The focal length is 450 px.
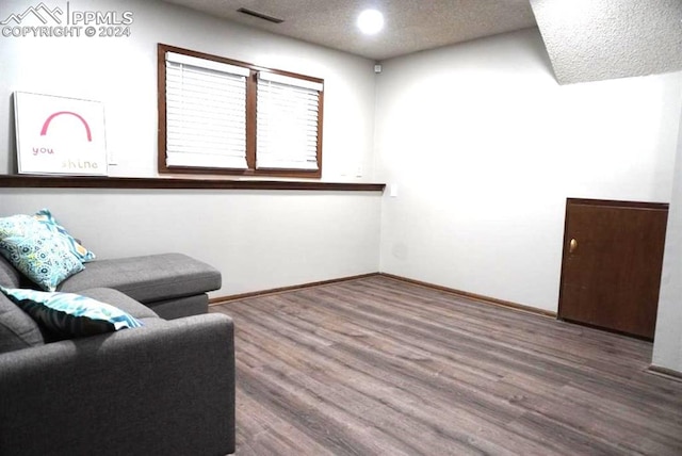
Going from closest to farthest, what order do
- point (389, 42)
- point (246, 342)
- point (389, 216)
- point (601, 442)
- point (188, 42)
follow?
point (601, 442)
point (246, 342)
point (188, 42)
point (389, 42)
point (389, 216)

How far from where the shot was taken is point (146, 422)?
1.46 m

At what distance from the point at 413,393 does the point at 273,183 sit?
2.48 m

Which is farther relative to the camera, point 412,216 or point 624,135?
point 412,216

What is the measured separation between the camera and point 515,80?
4012mm

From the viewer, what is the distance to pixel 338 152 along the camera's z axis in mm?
4926

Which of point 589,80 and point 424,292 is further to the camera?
point 424,292

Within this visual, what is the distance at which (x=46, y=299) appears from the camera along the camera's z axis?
1.43m

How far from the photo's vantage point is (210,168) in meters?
3.91

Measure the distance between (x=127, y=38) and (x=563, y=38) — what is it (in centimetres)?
322

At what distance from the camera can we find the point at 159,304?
114 inches

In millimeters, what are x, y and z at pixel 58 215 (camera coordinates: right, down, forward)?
(-1965, -85, 3146)

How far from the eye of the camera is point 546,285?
3893mm

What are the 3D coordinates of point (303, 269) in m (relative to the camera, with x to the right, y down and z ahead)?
(-0.39, 0.42, 4.65)

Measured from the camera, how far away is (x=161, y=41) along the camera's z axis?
3.55m

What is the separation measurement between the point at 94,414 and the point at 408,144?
413 centimetres

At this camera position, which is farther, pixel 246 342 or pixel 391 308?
pixel 391 308

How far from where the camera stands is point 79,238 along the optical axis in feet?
10.7

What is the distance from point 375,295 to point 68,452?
3.32 m

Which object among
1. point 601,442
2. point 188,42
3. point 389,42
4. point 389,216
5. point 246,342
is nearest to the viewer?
point 601,442

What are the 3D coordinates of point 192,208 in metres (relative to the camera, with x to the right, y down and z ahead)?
(-1.25, -0.17, 3.81)

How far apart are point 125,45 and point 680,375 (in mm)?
4321

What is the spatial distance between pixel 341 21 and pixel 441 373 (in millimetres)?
2935
